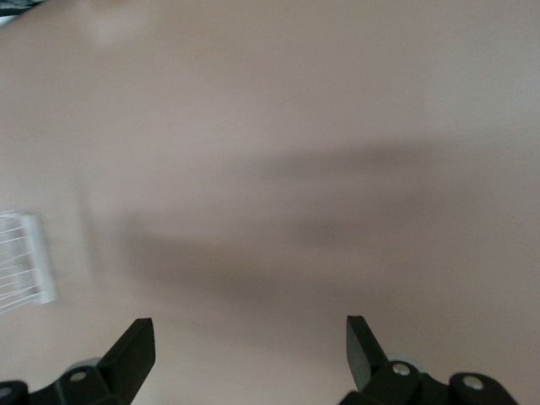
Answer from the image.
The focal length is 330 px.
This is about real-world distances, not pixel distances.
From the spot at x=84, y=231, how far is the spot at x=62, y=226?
roughly 8.9 cm
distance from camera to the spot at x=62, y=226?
roughly 73.1 cm
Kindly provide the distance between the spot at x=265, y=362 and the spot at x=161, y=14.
roughly 55.0 cm
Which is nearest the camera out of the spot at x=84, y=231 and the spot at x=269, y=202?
the spot at x=269, y=202
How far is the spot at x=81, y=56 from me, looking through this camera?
roughly 57.6 cm
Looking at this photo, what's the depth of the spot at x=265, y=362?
roughly 51.4 cm
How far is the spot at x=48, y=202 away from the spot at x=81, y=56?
roughly 34.9 cm
